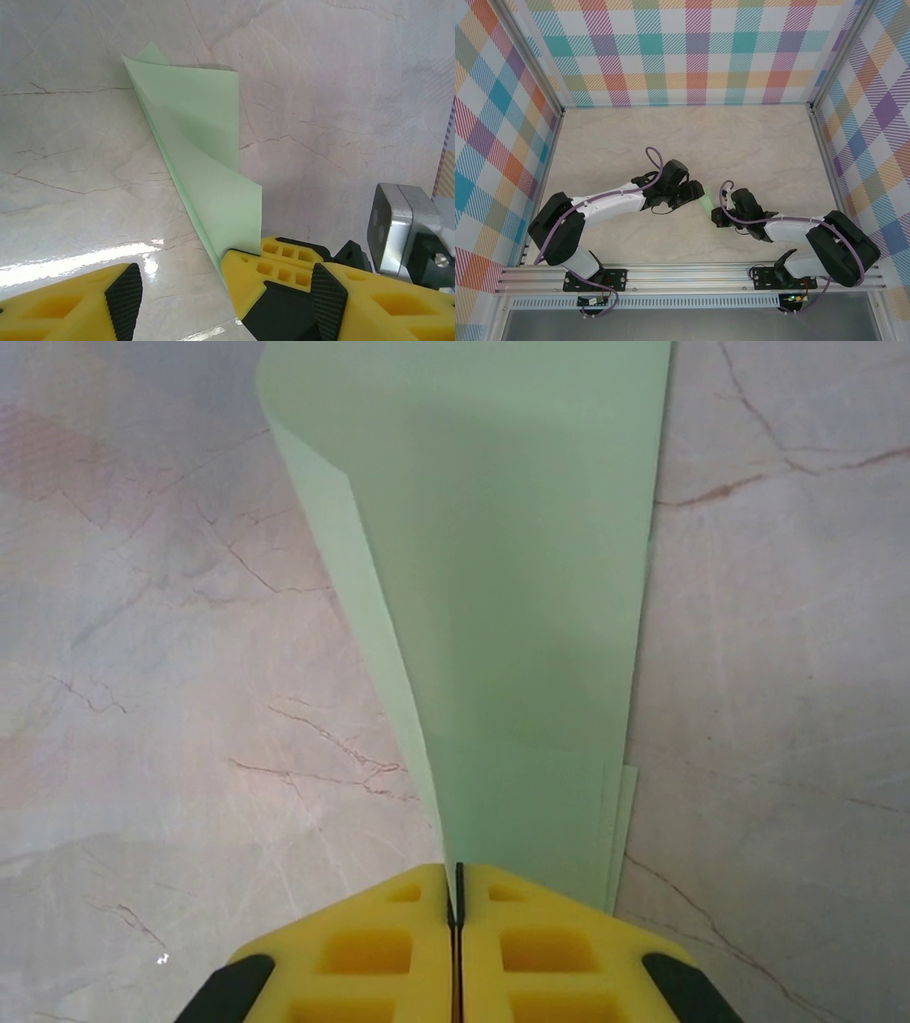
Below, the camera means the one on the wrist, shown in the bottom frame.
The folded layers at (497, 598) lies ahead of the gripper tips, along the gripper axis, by 39 mm.
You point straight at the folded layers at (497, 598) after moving 8 mm to the right and 39 mm up.
